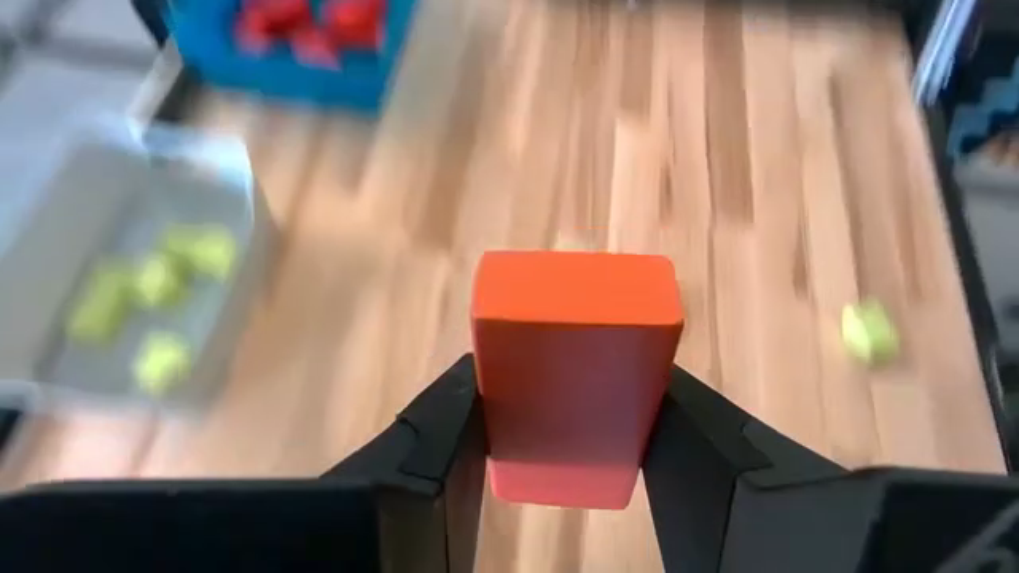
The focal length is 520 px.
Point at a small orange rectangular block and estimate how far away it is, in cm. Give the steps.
Location: (575, 374)
Opposite edges: (478, 379), (669, 379)
Span in the image = 669 - 478 = 191 px
Actual span ≈ 3.0 cm
Depth = focal length * actual span / span in the image = 520 * 3.0 / 191 = 8.2 cm
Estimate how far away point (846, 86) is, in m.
0.541
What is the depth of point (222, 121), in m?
0.481
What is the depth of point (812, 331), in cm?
42.4
